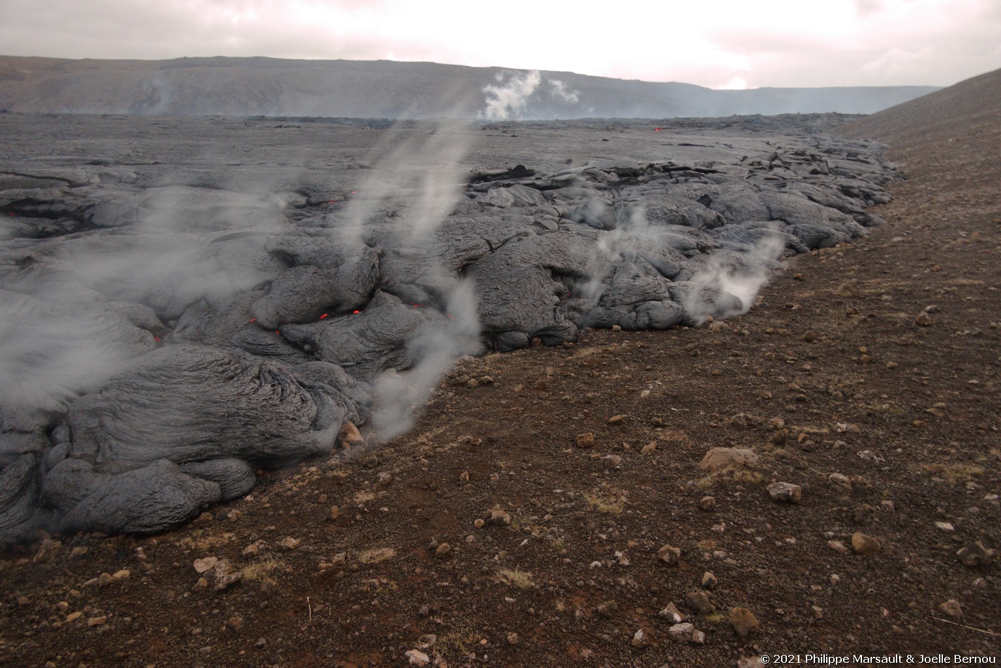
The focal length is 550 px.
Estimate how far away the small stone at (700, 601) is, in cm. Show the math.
Endpoints: (687, 606), (714, 606)
Physical size ≈ 13.6 cm
Size in pixels = 714 - 687 = 27 px
Depth = focal length * physical size / size in pixels = 550 * 13.6 / 27 = 277.0 cm
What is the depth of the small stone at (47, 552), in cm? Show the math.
Endpoints: (55, 539), (41, 563)
Physical size ≈ 17.0 cm
Size in pixels = sqrt((55 - 41)^2 + (563 - 539)^2) = 28 px
Depth = focal length * physical size / size in pixels = 550 * 17.0 / 28 = 333.9 cm
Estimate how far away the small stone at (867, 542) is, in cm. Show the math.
Endpoints: (850, 539), (880, 549)
Physical size ≈ 17.1 cm
Size in pixels = sqrt((880 - 850)^2 + (549 - 539)^2) = 32 px
Depth = focal length * physical size / size in pixels = 550 * 17.1 / 32 = 293.9 cm
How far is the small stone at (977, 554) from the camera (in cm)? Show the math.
Endpoints: (956, 554), (998, 554)
Physical size ≈ 21.5 cm
Size in pixels = 998 - 956 = 42 px
Depth = focal length * physical size / size in pixels = 550 * 21.5 / 42 = 281.5 cm
